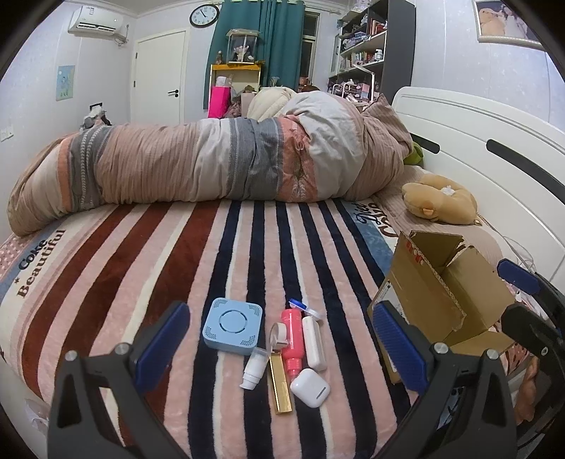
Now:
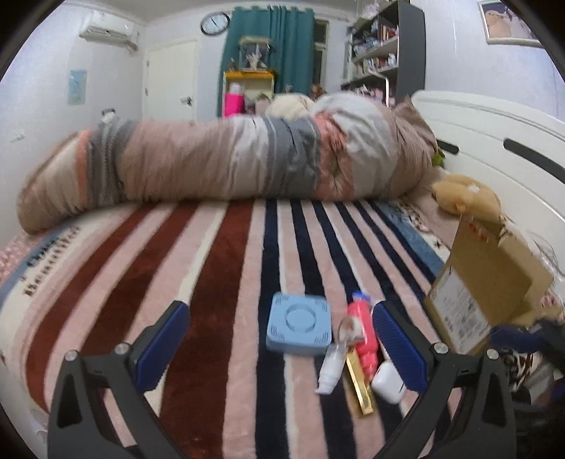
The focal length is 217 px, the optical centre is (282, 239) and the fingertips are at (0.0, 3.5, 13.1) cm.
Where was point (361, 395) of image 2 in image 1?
[279, 396]
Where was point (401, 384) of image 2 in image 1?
[320, 390]
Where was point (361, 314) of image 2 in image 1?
[291, 321]
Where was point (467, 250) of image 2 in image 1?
[403, 267]
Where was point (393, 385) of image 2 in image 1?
[311, 390]
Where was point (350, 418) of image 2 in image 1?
[269, 414]
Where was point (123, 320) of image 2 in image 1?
[97, 318]
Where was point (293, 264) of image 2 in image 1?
[242, 269]
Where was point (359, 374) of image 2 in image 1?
[282, 376]
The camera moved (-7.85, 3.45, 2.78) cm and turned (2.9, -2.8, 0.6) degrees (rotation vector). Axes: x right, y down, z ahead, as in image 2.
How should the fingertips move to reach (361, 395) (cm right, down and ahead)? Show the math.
Same point in image 1: (279, 396)
Lens distortion: too large to triangulate
Depth ≈ 18.2 cm
Right of the camera ≈ 8.8 cm
Down from the camera ≈ 17.4 cm
Offset = (right, down, depth) − fingertips = (8.8, 17.4, 18.2) − (0.0, 3.5, 13.1) = (8.8, 13.9, 5.1) cm
Between the fingers? no
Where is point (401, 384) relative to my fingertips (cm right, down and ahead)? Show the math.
Same point in image 1: (320, 390)
Lens distortion: too large to triangulate
Depth ≈ 18.3 cm
Right of the camera ≈ 14.0 cm
Down from the camera ≈ 17.1 cm
Offset = (right, down, depth) − fingertips = (14.0, 17.1, 18.3) − (0.0, 3.5, 13.1) = (14.0, 13.6, 5.2) cm
Between the fingers? no
